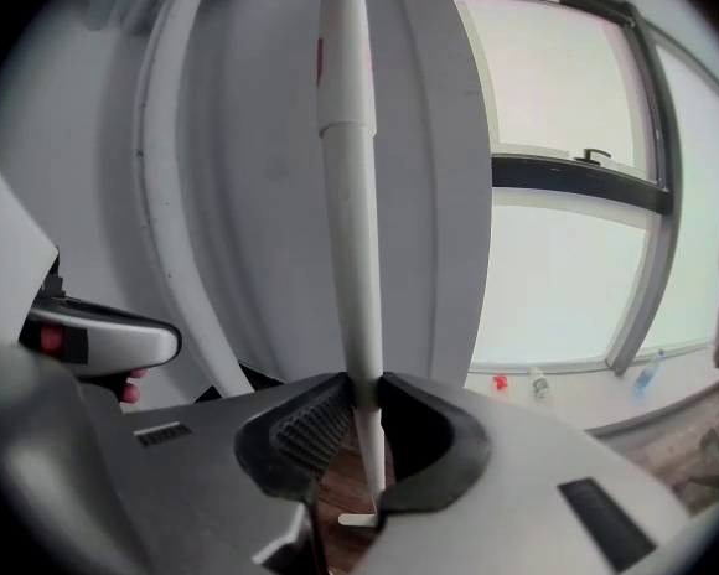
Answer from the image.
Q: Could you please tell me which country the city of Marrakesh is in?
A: Morocco
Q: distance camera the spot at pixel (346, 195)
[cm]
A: 7.2 cm
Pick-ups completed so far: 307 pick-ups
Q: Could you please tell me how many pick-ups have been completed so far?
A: So far, 307 pick-ups have been completed.
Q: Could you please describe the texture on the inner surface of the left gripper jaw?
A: It has a black, bumpy texture made of small raised ridges.
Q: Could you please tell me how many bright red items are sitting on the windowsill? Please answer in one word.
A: One
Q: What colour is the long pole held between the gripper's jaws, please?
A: White
